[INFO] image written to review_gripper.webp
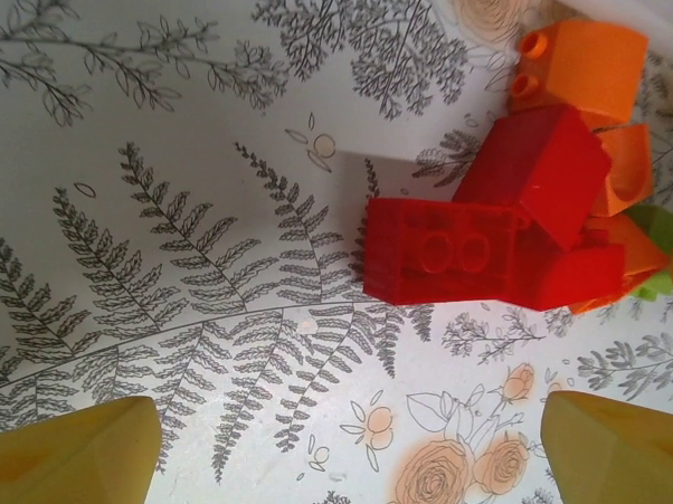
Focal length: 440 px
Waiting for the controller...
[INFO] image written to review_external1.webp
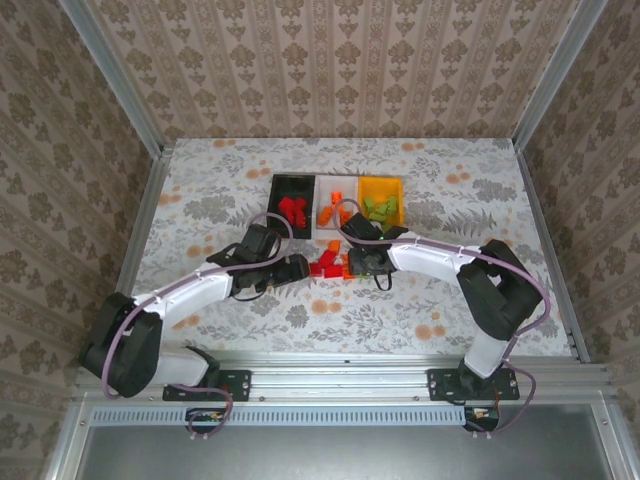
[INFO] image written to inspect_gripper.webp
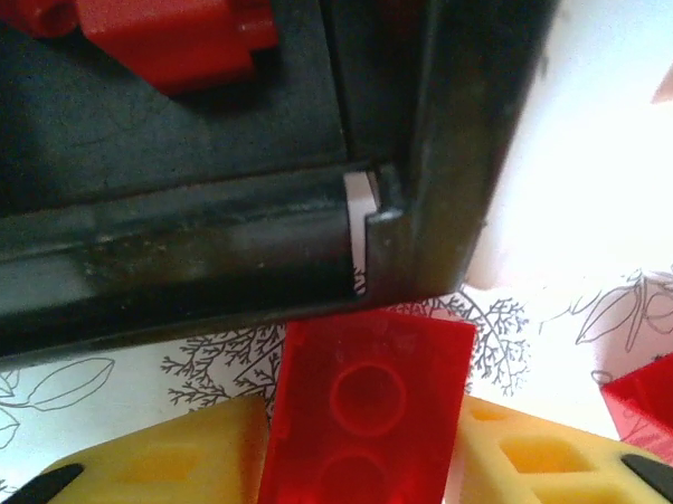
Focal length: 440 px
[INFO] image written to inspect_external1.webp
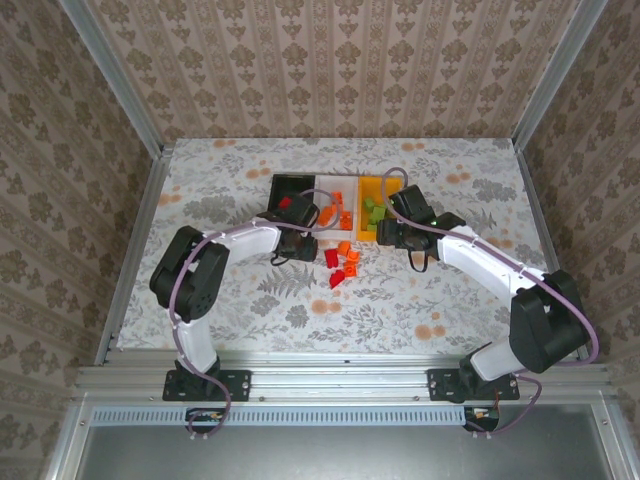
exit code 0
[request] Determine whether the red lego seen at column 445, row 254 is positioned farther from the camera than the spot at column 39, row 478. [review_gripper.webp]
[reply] Yes
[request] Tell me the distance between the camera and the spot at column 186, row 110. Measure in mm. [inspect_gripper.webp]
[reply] The spot at column 186, row 110 sits about 84 mm away.
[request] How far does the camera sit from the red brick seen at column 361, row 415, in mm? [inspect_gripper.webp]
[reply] It's about 73 mm away.
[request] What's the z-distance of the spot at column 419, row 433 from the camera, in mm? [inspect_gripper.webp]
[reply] The spot at column 419, row 433 sits about 73 mm away.
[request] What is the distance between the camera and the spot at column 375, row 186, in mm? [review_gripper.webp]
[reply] It's 147 mm away.
